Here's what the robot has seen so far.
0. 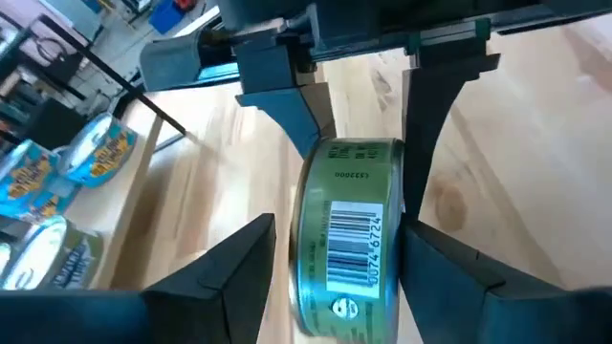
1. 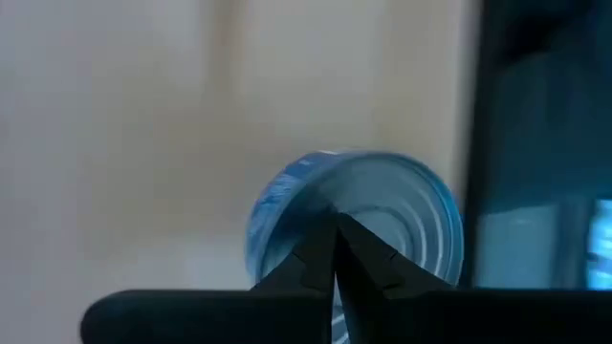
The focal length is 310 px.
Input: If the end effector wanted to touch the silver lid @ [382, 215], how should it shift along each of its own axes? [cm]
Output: 1.6 cm to the right, 0.4 cm up, 0.2 cm forward
